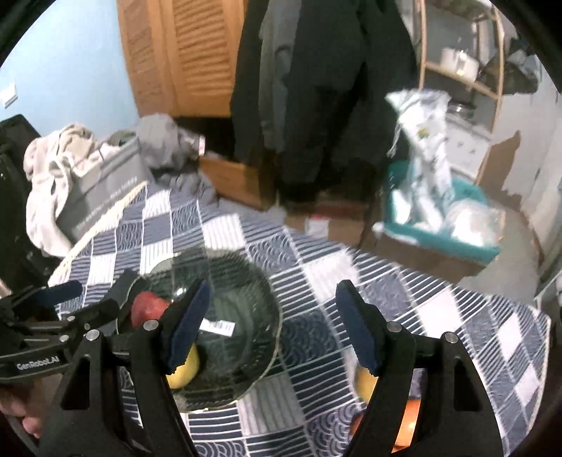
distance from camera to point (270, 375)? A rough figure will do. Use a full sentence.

Looking through the camera, point (270, 375) is about 22 centimeters away.

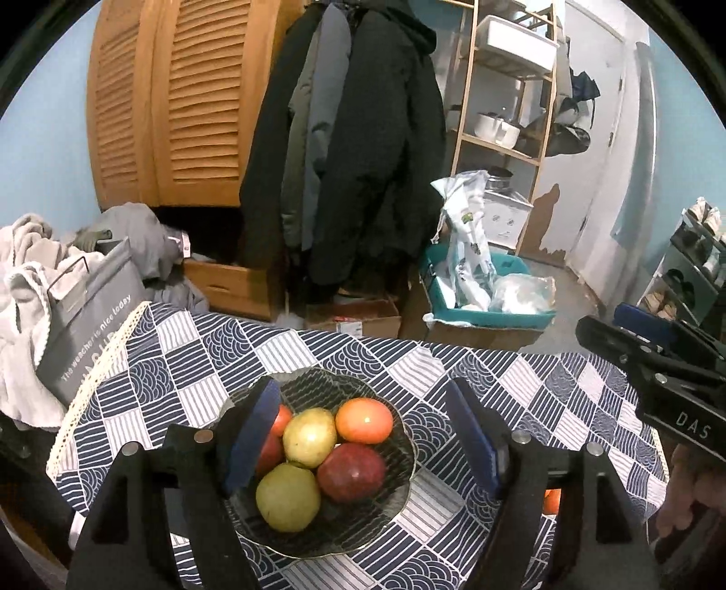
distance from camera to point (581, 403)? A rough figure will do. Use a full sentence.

Looking through the camera, point (581, 403) is about 40 centimeters away.

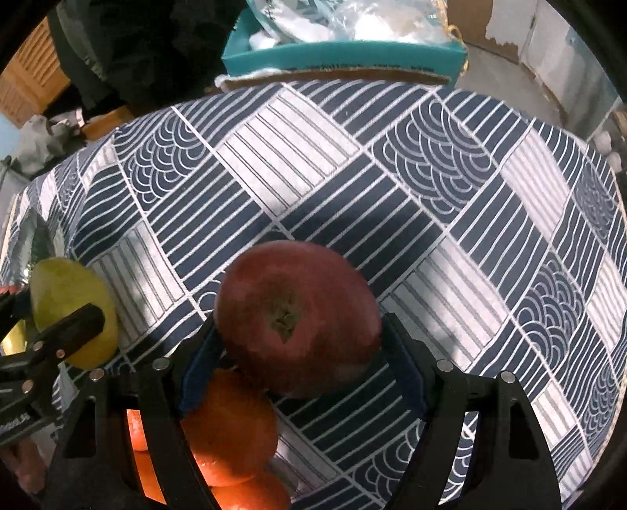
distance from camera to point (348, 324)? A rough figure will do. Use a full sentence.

Looking through the camera, point (348, 324) is about 8 centimeters away.

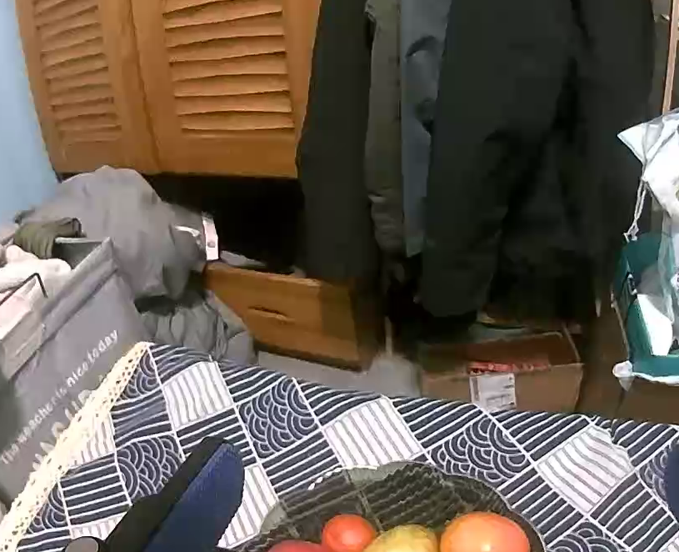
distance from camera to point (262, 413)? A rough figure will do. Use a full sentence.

Looking through the camera, point (262, 413) is about 52 centimeters away.

